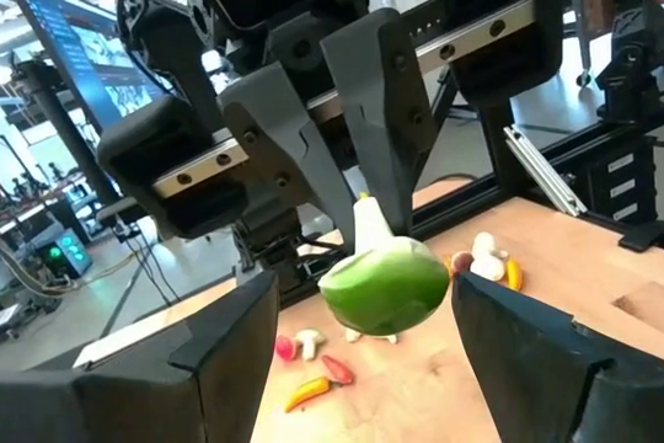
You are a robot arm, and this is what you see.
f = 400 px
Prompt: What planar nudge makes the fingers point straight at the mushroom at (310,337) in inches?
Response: left 1.5 inches; down 8.6 inches

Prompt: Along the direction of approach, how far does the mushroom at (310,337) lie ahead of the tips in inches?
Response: roughly 11.2 inches

